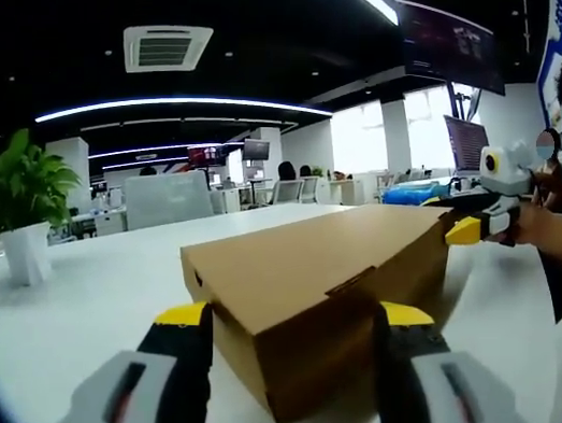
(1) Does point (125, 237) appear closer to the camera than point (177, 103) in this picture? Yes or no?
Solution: yes
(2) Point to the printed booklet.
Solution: This image doesn't seem to have a printed booklet in it.
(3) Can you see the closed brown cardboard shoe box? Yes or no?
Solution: yes
